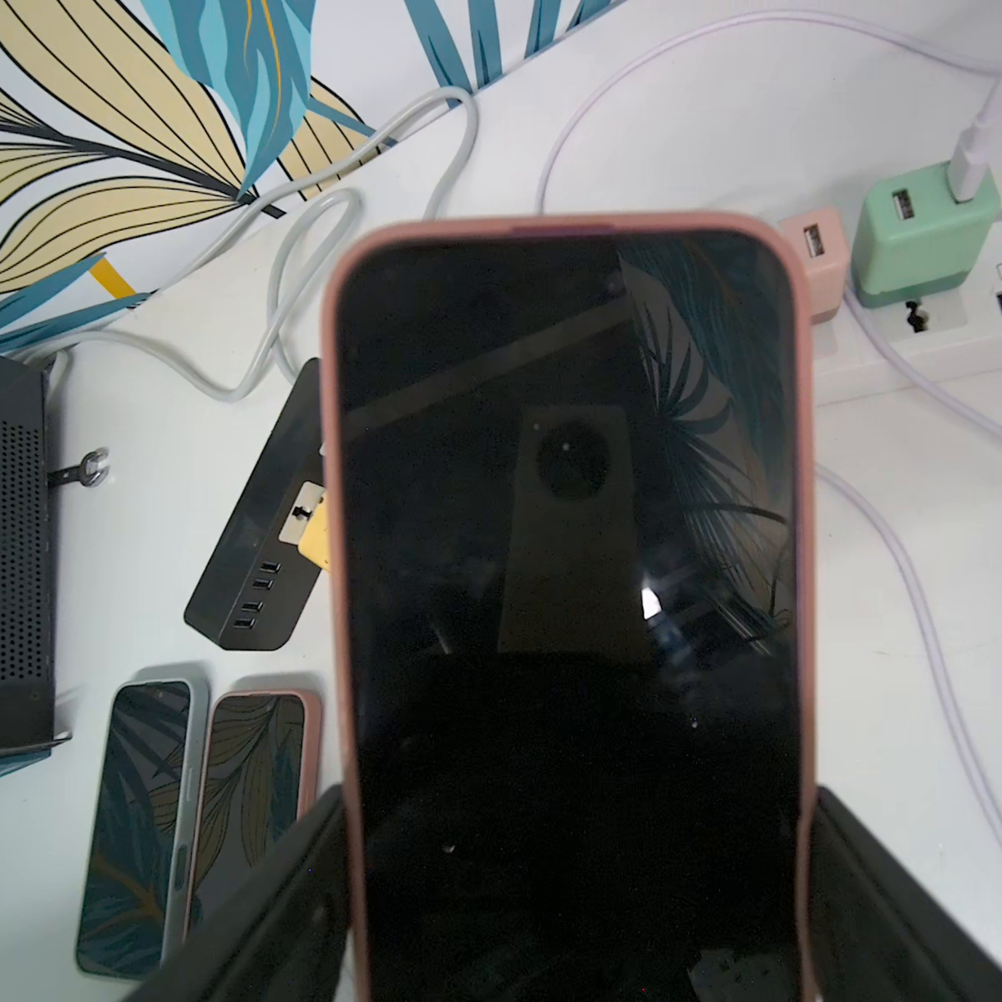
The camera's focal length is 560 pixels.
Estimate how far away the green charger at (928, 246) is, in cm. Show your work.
Real size ≈ 4.8 cm
Opposite edges: (907, 172), (941, 290)
Apparent size = √((941 - 907)² + (290 - 172)²) = 123 px
Depth = focal length × real size / apparent size = 560 × 4.8 / 123 = 21.9 cm
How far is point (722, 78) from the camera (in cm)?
34.0
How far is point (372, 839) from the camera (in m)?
0.084
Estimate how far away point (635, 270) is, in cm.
8.1
